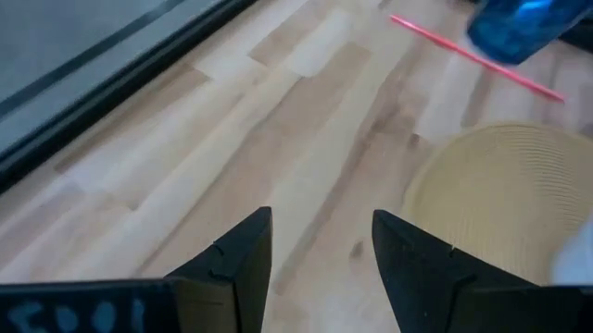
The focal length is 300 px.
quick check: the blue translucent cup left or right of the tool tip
right

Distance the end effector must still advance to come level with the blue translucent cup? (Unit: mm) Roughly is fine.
177 millimetres

